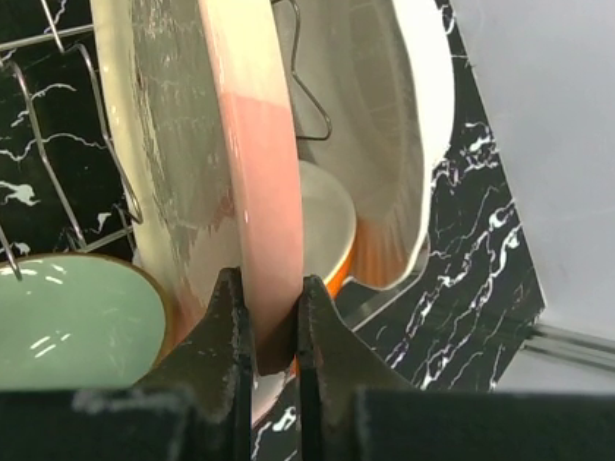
Prompt: In terms of distance to the camera, which is greater: the pale green bowl near (x=15, y=327) or the spot at pixel (x=73, y=72)?
Response: the spot at pixel (x=73, y=72)

Prompt: What's the range from the camera to the spot at pixel (x=46, y=138)? (Unit: metres)
Response: 0.31 metres

Prompt: Please identify which of the spot at pixel (x=466, y=239) and the spot at pixel (x=76, y=312) is nearest the camera.
Response: the spot at pixel (x=76, y=312)

Prompt: Between the spot at pixel (x=76, y=312) and the pale green bowl near (x=15, y=327), what's the distance? (Unit: metres)
Response: 0.03 metres

Prompt: How far does the spot at pixel (x=396, y=356) lie from the point of view of this shot? (Unit: metres)
Response: 0.53 metres

